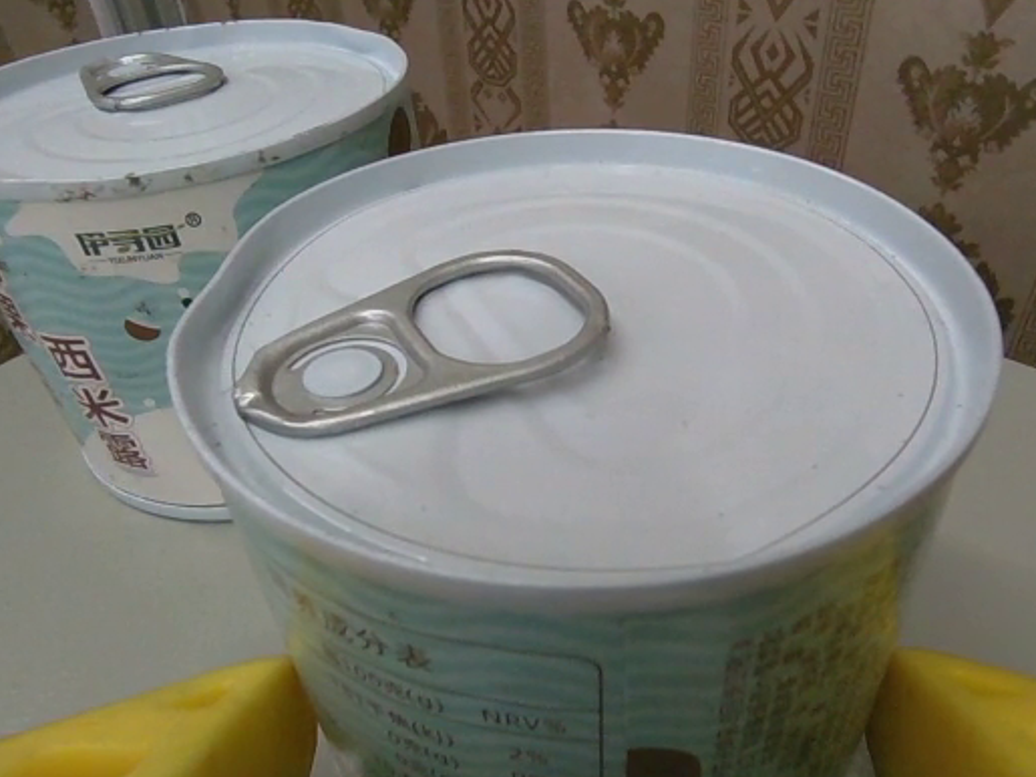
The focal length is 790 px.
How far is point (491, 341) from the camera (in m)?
0.070
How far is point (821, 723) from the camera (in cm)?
6.9
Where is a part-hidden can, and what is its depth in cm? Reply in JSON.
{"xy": [103, 170], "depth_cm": 10.1}
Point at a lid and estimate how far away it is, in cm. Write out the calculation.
Location: (797, 367)
Opposite edges: (171, 362), (998, 362)
Size in the image = 998 - 171 = 827 px
Physical size ≈ 6.8 cm
Depth = focal length * physical size / size in the image = 790 * 6.8 / 827 = 6.5 cm
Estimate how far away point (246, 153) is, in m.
0.101
